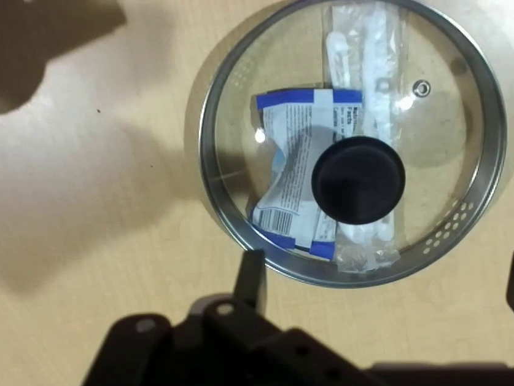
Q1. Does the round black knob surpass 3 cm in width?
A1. yep

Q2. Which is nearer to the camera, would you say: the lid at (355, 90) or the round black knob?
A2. the round black knob

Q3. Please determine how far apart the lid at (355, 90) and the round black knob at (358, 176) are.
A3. roughly 8.3 cm

